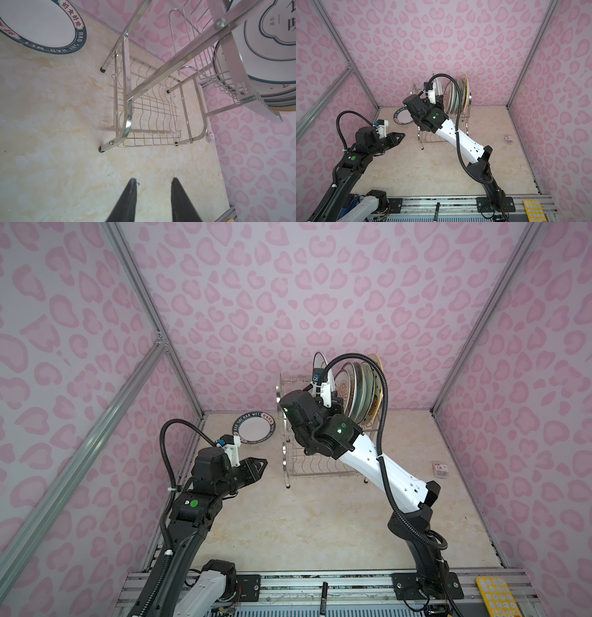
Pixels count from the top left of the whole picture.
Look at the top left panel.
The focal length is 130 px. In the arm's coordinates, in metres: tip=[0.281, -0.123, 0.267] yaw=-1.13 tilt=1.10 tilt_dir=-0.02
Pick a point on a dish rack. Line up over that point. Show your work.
Dish rack: pixel (128, 109)
Where the gripper would land: (70, 183)
Gap right in the picture ≈ 0.034 m
Gap up in the picture ≈ 0.115 m
Picture right, in the arm's axes = (cos(yaw), sin(yaw)) = (cos(-1.13), sin(-1.13)) = (0.427, -0.904)
Picture up, in the arm's axes = (-sin(yaw), cos(yaw)) = (0.904, 0.427)
Move = gap right × picture right + gap up × picture up = 0.034 × (0.427, -0.904) + 0.115 × (0.904, 0.427) = (0.118, 0.018) m
Target = tip + move = (0.281, -0.123) + (0.118, 0.018) = (0.399, -0.105) m
Distance to move = √(0.118² + 0.018²) = 0.119 m
Lined up already (within 0.02 m)? 0.119 ≥ 0.02, so no
